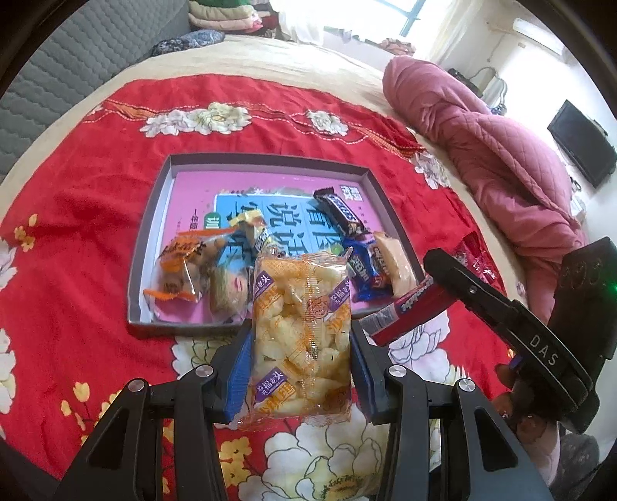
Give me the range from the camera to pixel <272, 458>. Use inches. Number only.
5.6

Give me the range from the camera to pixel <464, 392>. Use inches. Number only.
2.3

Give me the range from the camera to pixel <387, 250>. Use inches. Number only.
9.3

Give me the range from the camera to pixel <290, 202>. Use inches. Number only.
11.7

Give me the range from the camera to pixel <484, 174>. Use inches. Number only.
20.0

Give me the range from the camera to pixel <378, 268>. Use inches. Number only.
9.6

